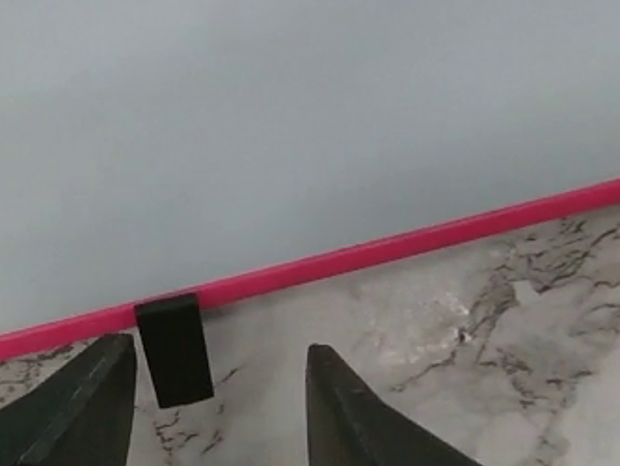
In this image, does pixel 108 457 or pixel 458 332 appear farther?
pixel 458 332

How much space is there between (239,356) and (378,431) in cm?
9.6

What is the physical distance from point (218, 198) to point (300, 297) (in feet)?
0.110

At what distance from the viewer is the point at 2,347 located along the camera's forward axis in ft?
0.530

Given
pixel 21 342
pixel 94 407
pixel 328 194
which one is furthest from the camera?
pixel 328 194

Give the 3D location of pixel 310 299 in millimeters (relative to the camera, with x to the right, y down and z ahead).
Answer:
(0, 17, 190)

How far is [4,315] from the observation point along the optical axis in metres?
0.165

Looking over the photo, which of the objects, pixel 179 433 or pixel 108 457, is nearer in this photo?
pixel 108 457

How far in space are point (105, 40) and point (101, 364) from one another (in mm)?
92

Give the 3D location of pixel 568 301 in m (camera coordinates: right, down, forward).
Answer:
(0.069, 0.019, 0.202)

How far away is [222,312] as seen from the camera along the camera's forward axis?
7.36 inches

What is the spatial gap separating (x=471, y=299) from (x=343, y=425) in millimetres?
106

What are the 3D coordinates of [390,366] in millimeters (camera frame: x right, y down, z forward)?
(21, 35, 194)

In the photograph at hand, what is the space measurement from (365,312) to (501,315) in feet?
0.121

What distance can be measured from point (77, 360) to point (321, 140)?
0.086m

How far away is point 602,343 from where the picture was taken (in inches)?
8.01

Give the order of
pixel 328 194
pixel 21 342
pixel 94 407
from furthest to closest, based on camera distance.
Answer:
pixel 328 194 → pixel 21 342 → pixel 94 407

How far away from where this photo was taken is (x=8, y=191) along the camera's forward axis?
0.168 meters

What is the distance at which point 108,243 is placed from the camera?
0.569 ft

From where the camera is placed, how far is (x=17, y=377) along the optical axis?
179mm

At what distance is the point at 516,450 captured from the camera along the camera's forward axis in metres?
0.200

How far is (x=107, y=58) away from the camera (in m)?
0.178

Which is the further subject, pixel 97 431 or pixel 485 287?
pixel 485 287
